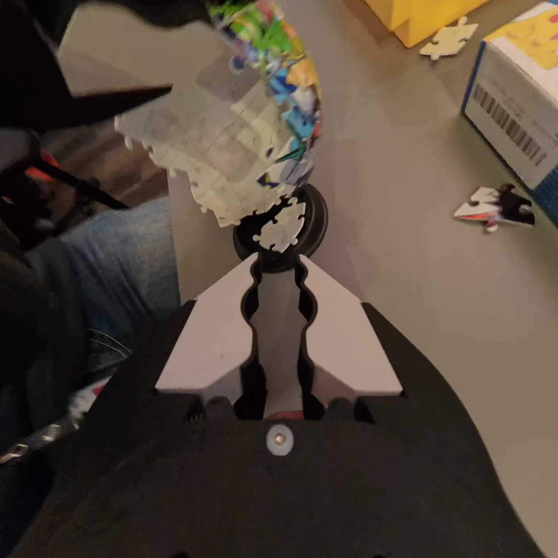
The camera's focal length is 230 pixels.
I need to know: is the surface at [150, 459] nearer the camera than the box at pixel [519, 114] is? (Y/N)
Y

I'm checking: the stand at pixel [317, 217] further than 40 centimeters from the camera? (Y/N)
N

